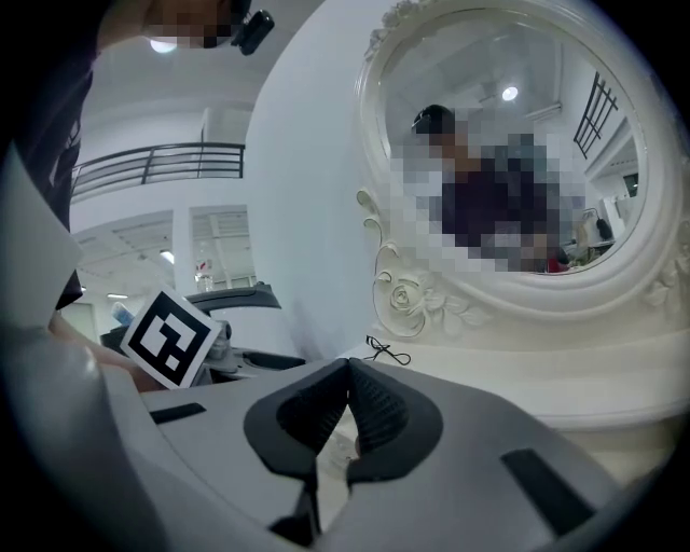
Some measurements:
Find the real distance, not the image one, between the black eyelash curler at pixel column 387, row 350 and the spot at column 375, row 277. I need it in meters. 0.148 m.
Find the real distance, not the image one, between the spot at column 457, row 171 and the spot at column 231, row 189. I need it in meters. 2.731 m.
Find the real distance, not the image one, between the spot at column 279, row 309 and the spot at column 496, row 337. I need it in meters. 0.645 m.
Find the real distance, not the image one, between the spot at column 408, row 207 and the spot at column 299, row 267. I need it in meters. 0.578 m.
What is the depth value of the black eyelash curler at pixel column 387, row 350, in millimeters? 274 mm.
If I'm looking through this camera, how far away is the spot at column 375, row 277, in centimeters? 34.0 cm.
